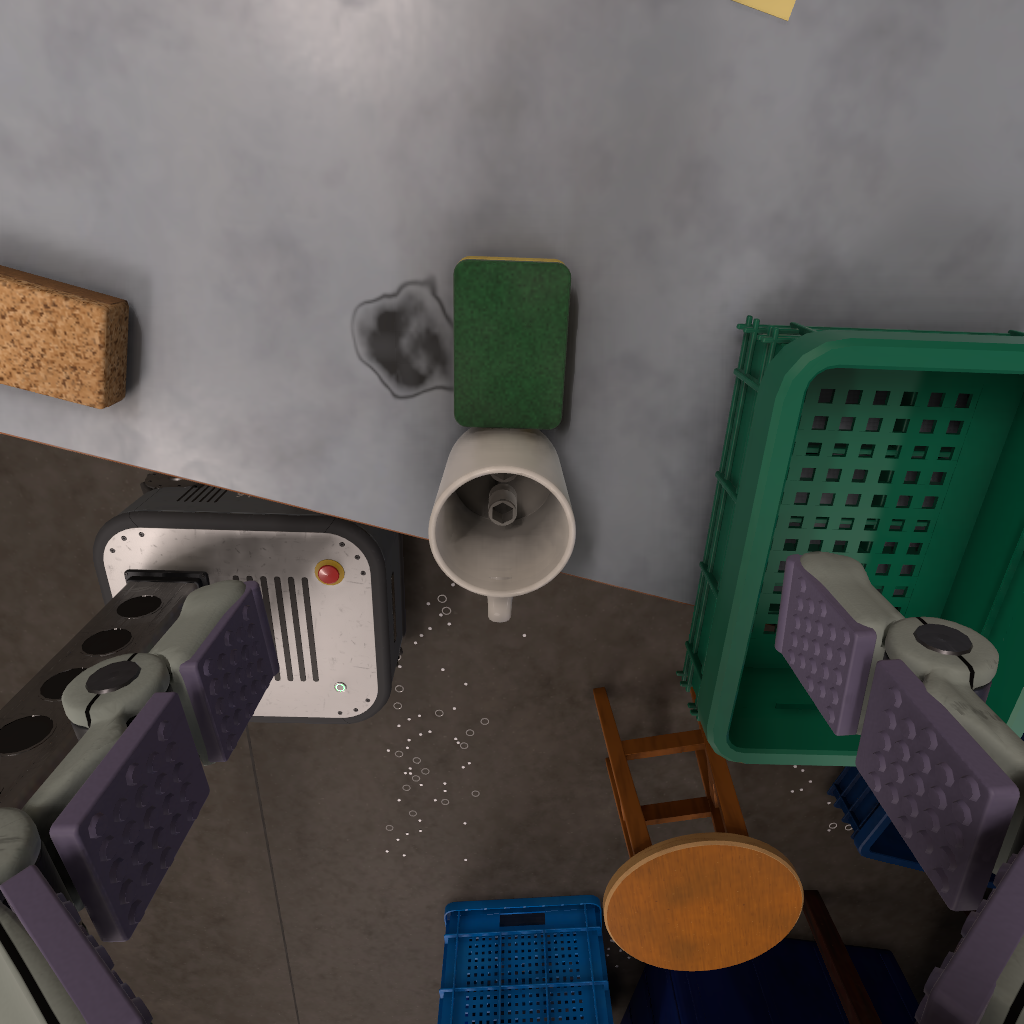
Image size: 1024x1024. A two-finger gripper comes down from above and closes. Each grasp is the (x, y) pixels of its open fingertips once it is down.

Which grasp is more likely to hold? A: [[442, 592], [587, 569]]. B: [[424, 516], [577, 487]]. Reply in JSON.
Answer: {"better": "B", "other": "slips"}

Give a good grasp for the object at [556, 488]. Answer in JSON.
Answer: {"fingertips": [[433, 462], [586, 498]]}

